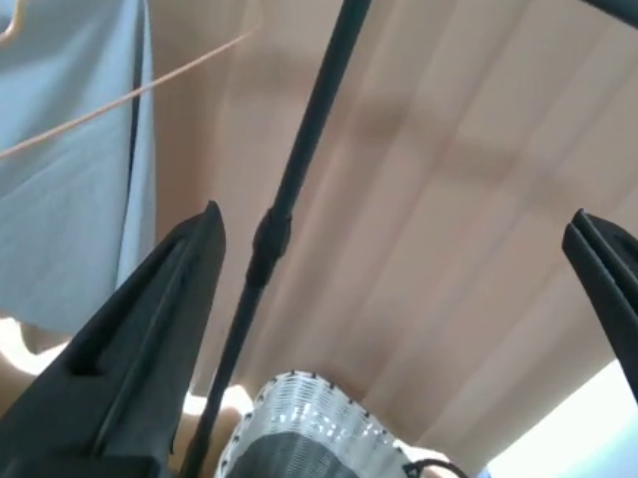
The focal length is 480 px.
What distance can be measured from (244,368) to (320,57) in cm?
71.3

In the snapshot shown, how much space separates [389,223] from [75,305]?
48.0 centimetres

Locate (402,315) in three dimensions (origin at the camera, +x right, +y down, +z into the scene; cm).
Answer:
(16.7, 15.0, 91.4)

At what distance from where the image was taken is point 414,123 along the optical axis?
666 mm

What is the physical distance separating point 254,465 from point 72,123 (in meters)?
0.617

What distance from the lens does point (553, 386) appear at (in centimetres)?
98.1

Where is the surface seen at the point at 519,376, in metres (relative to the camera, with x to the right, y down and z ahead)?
(0.435, 0.296, 0.978)

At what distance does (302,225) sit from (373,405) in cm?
53.3

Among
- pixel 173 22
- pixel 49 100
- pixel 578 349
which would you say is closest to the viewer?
pixel 49 100

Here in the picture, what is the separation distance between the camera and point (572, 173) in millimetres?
689

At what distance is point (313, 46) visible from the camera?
621 millimetres

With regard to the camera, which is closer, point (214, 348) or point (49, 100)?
point (49, 100)

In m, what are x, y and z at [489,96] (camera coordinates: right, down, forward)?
(0.236, -0.197, 0.637)

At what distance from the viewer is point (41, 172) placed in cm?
54.0

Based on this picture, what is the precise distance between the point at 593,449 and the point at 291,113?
2.796 feet

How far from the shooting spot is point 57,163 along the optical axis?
1.794 ft

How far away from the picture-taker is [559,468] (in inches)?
36.97

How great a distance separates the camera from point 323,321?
94.7 cm

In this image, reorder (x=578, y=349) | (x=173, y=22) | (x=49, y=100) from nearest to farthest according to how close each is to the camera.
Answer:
(x=49, y=100)
(x=173, y=22)
(x=578, y=349)

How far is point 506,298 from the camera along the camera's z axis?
854 millimetres

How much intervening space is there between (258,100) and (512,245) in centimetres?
47.3

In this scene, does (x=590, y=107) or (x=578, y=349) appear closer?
(x=590, y=107)
